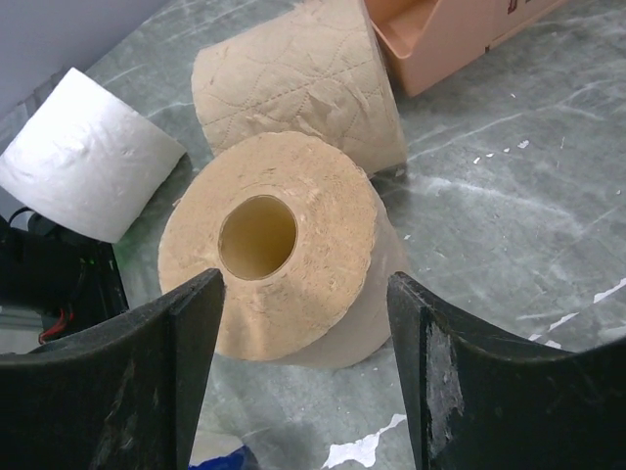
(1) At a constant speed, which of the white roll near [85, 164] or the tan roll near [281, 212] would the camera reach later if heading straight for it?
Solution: The white roll.
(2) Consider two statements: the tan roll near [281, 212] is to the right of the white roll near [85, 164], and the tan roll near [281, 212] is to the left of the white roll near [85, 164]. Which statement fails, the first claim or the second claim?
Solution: The second claim.
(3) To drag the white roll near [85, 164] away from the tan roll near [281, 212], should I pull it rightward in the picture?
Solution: No.
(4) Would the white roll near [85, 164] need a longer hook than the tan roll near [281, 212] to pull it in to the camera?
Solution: Yes.
